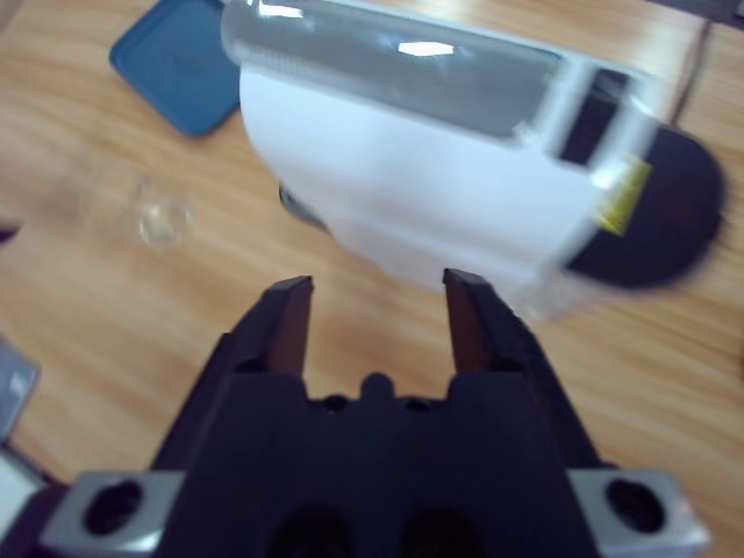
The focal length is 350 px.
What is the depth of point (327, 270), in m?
0.379
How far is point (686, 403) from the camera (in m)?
0.308
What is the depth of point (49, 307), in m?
0.421
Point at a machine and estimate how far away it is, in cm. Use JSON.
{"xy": [442, 174], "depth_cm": 16.3}
